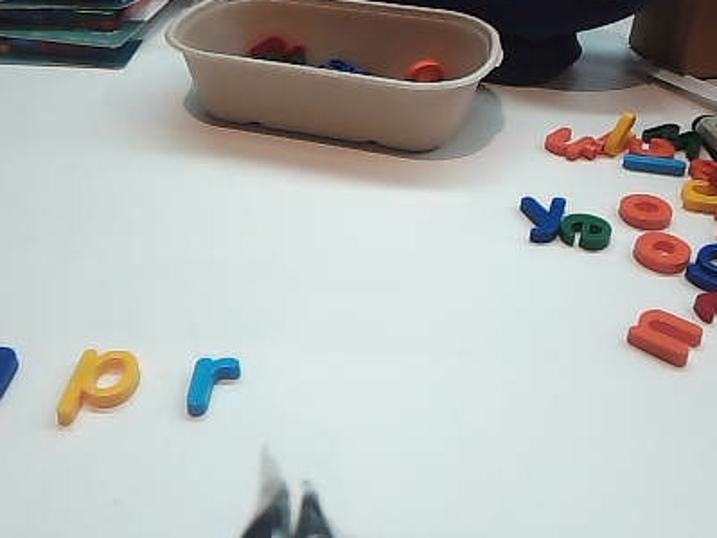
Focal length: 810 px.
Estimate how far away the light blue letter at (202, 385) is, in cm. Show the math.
True size ≈ 2.3 cm
Edge pixels: (186, 404), (228, 357)
Apparent size = √((228 − 186)² + (404 − 357)²) = 63 px
Depth = focal length × true size ÷ apparent size = 810 × 2.3 ÷ 63 = 29.6 cm
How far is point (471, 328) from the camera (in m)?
0.331
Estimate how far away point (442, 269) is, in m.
0.364
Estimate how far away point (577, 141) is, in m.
0.461
